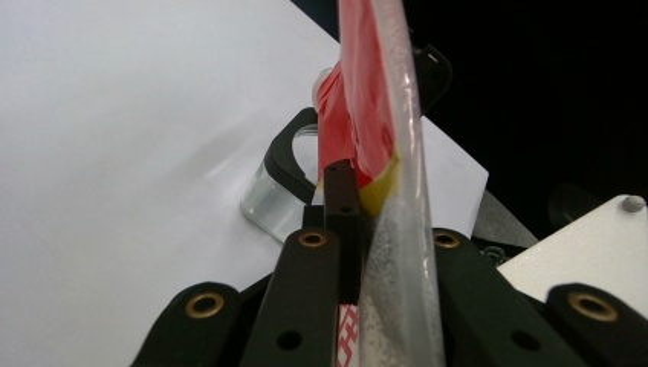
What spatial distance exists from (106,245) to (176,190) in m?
0.061

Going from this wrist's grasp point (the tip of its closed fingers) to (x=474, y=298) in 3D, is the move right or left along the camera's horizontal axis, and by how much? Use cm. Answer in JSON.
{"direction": "right", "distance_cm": 1.8}

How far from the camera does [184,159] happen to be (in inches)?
10.80

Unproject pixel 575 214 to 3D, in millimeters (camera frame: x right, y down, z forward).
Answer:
(266, 33, 349)

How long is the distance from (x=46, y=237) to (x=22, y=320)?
0.048 metres

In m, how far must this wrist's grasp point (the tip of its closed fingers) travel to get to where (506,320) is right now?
0.064

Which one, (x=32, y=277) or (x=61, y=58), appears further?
(x=61, y=58)

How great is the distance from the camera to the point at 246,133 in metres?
0.317

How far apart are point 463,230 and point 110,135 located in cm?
37.0

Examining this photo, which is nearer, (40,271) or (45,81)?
(40,271)

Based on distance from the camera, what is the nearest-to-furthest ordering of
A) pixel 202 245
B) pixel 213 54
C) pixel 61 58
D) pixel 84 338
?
pixel 84 338, pixel 202 245, pixel 61 58, pixel 213 54

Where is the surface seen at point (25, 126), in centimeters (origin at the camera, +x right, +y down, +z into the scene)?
(-20.9, -4.0, 23.0)

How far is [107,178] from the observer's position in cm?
23.9

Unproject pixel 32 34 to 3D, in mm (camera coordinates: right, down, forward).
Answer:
(-237, -121, 268)

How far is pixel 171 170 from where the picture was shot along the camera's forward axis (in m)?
0.265

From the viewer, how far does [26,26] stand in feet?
0.881

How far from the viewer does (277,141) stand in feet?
0.729

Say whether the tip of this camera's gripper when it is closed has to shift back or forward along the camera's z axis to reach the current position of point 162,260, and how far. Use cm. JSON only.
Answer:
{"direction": "forward", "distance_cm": 11.7}

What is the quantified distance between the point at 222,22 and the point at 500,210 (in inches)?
62.26

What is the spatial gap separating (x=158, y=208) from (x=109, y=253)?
0.142 ft

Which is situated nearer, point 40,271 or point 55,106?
point 40,271

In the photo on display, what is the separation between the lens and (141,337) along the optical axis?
0.662 ft

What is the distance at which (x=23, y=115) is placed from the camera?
234 mm

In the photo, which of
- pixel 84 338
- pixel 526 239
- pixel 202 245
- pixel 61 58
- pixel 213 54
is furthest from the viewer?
pixel 526 239

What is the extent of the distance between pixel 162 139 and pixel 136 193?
0.175 ft

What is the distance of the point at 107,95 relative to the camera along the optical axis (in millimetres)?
271

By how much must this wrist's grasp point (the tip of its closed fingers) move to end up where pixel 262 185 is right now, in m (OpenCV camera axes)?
(-0.054, 0.000, 0.125)
